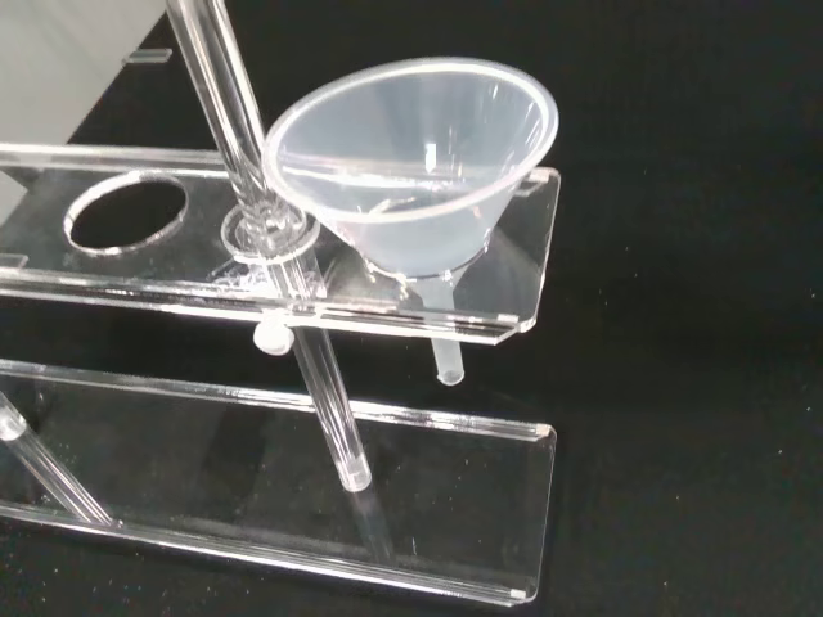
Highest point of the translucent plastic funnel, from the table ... 22.1 cm
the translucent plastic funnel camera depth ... 26.1 cm
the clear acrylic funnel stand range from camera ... 40.6 cm
